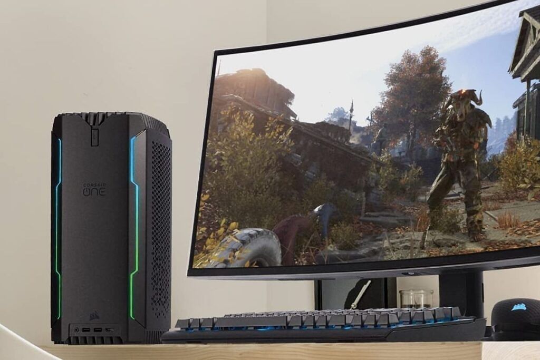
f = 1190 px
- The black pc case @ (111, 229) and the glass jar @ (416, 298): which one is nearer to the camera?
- Looks like the black pc case.
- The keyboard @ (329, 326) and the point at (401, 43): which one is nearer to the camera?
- Looks like the keyboard @ (329, 326).
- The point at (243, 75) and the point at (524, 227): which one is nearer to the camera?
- Looks like the point at (524, 227).
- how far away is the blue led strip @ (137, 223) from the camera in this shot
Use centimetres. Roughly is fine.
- 189 centimeters, roughly.
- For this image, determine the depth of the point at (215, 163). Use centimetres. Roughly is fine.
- The camera is 213 centimeters from the point at (215, 163).
